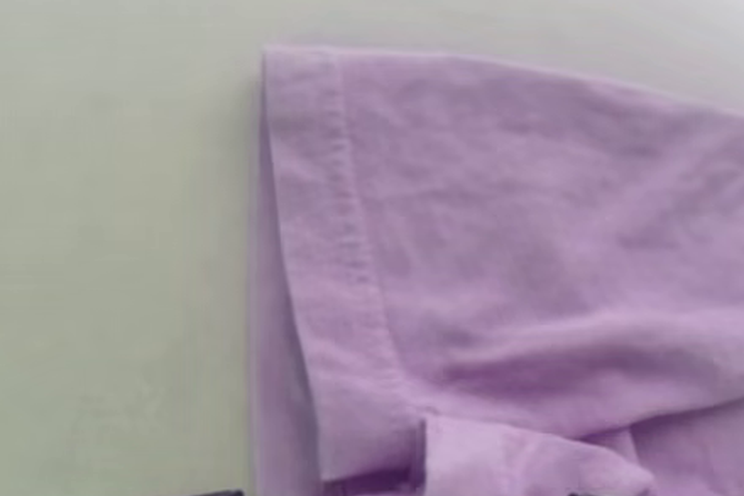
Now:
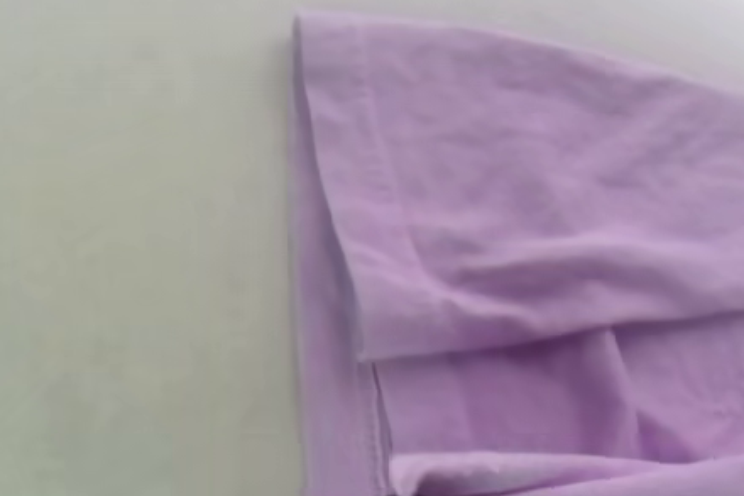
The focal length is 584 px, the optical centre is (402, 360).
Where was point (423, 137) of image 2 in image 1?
[409, 198]
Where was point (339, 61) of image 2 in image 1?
[310, 108]
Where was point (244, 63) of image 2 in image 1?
[202, 113]
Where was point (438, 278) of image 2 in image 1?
[419, 378]
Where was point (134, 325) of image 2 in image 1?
[75, 433]
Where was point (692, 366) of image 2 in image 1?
[721, 459]
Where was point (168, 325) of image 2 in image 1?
[110, 434]
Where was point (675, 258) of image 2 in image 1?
[707, 333]
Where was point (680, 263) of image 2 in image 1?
[713, 338]
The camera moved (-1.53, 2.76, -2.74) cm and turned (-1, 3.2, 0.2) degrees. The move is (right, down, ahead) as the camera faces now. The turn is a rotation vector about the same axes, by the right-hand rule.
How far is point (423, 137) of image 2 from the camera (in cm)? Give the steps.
Same point in image 1: (409, 198)
Lens distortion: too large to triangulate
Estimated depth ≈ 19.8 cm
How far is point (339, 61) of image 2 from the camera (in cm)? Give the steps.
Same point in image 1: (310, 108)
Lens distortion: too large to triangulate
Estimated depth ≈ 19.5 cm
